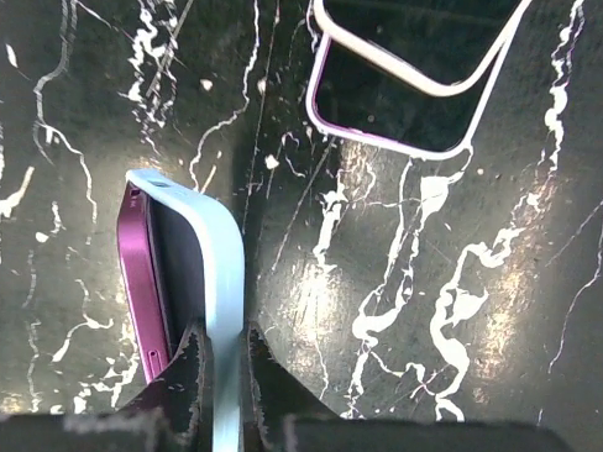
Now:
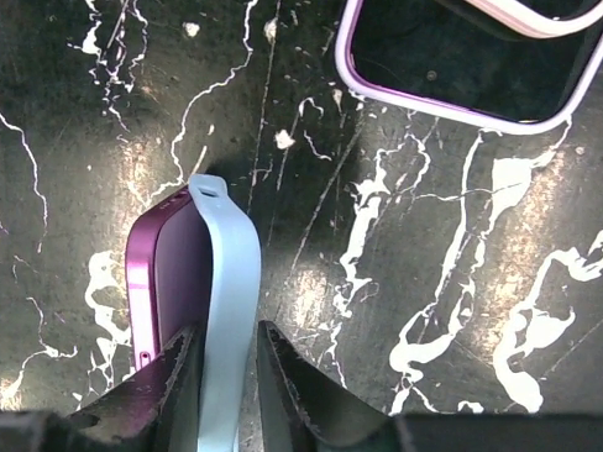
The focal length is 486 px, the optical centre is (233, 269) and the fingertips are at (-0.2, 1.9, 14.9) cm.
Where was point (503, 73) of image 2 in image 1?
[419, 118]
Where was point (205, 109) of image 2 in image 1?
[215, 140]
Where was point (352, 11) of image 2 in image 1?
[316, 75]
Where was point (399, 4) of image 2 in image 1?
[347, 71]
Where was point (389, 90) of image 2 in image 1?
[343, 128]
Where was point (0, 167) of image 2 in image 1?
[63, 180]
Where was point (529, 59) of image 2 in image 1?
[436, 109]
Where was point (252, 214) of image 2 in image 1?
[248, 216]
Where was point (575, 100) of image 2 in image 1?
[468, 136]
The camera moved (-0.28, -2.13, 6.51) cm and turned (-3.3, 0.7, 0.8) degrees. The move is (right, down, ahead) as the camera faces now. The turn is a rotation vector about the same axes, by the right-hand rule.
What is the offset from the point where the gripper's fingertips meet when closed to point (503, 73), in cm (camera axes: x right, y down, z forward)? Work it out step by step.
In image 1: (419, 118)
Lens distortion: small
With the camera's turn undone = (419, 118) rotated by (3.3, -0.7, -0.8) degrees = (414, 85)
Parallax in x = 414 − 503 = -89 px
Pixels from centre = 414 − 233 = 181 px
Depth = (focal length × move right − pixels from centre × move ahead) / parallax = (486 × (-0.28) − 181 × 6.51) / (-89) = (-136.08 − 1178.31) / (-89) = -1314.39 / (-89) = 14.8 cm
Right of the camera ≈ 8.3 cm
Down from the camera ≈ -6.1 cm
From the fingertips = (right, down, depth) − fingertips = (8.3, -6.1, 14.8) − (-0.2, 1.9, 14.9) = (8.5, -8.0, -0.1) cm
Would the fingertips close on that exact spot? no
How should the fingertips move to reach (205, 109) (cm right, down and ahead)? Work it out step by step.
In image 1: (215, 140)
Lens distortion: small
With the camera's turn undone = (215, 140) rotated by (3.3, -0.7, -0.8) degrees = (207, 110)
Parallax in x = 207 − 205 = 2 px, too small to triangulate
Estimated depth ≈ 17.3 cm
Right of the camera = (x − centre x) × depth / focal length = (205 − 233) × 17.3 / 486 = -1.0 cm
Down from the camera = (y − centre y) × depth / focal length = (109 − 269) × 17.3 / 486 = -5.7 cm
From the fingertips = (right, down, depth) − fingertips = (-1.0, -5.7, 17.3) − (-0.2, 1.9, 14.9) = (-0.8, -7.6, 2.4) cm
Would the fingertips close on that exact spot? no
